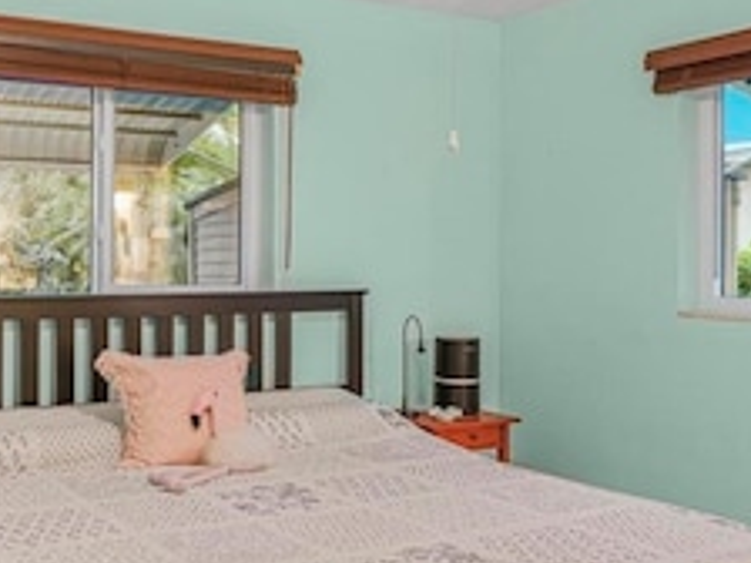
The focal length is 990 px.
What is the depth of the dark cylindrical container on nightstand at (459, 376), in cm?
416.0
